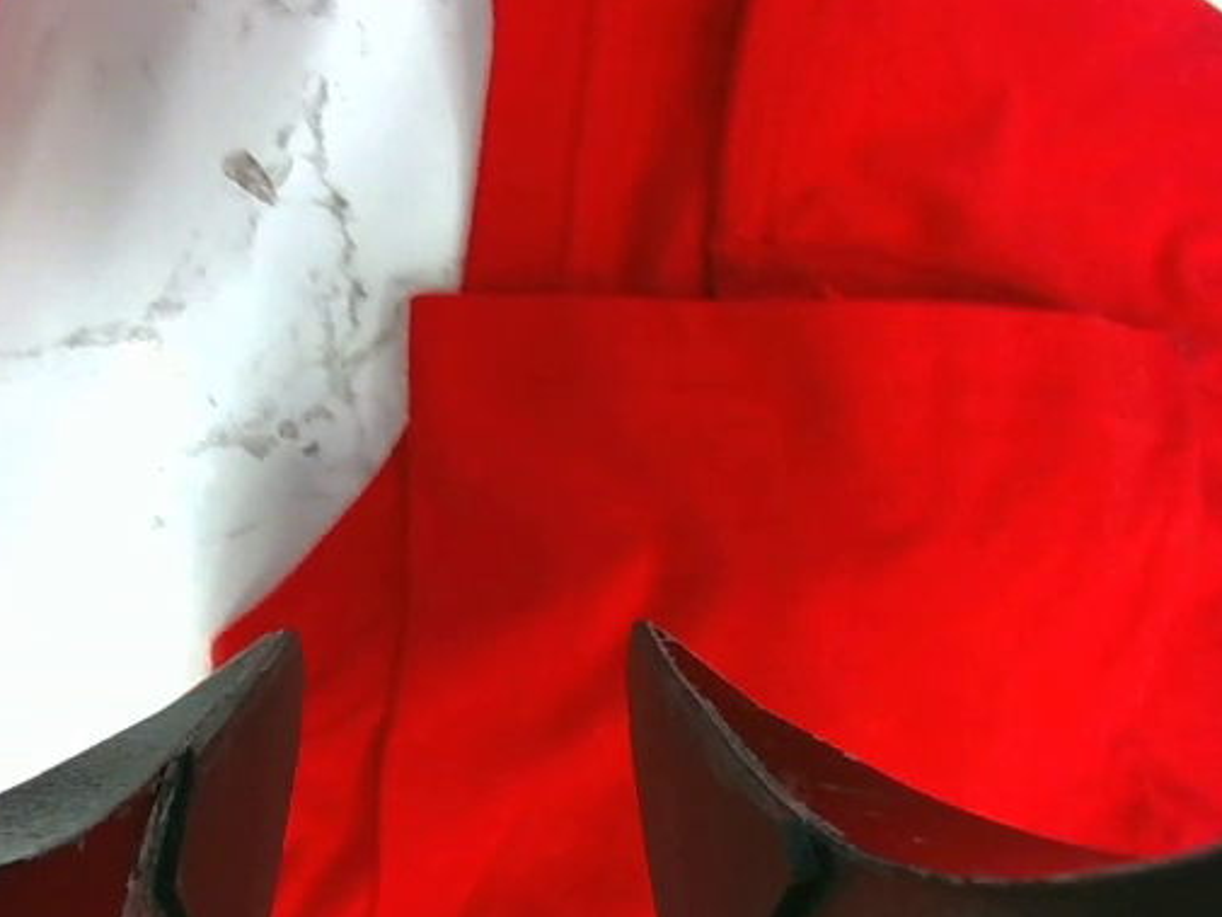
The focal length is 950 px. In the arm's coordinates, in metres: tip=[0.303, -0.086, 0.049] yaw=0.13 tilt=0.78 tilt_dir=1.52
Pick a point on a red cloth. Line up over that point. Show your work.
Red cloth: at (932, 516)
Spot straight below the gripper: (437, 624)
Gap right in the image ≈ 0.089 m
Gap up in the image ≈ 0.019 m
Image right, in the arm's axes = (cos(yaw), sin(yaw)) = (cos(0.13), sin(0.13)) = (0.992, 0.130)
Image up, in the arm's axes = (-sin(yaw), cos(yaw)) = (-0.130, 0.992)
Move = gap right × image right + gap up × image up = 0.089 × (0.992, 0.130) + 0.019 × (-0.130, 0.992) = (0.086, 0.030) m
New position = tip + move = (0.303, -0.086) + (0.086, 0.030) = (0.389, -0.056) m
Length of the move = √(0.086² + 0.030²) = 0.091 m
Lined up already (within 0.02 m)? 0.091 ≥ 0.02, so no
